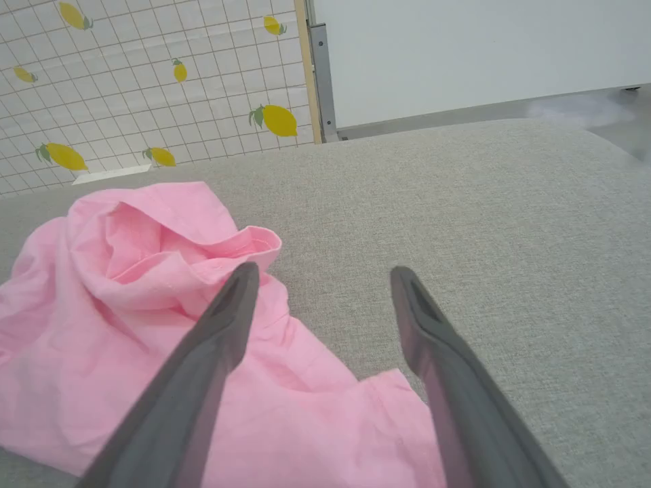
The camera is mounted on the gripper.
> what is distance of the point at (471,125) to the camera
(in cm)
39.8 centimeters
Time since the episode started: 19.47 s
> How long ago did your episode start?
19.47 s
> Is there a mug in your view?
No
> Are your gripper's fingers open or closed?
Open
> Please tell me the depth of the point at (458,139) as seen from the camera. (in cm)
37.1 centimeters
> Depth estimate for the lemon-patterned screen at (81,81), please. (in cm)
75.2 centimeters
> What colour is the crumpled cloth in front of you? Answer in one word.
Pink
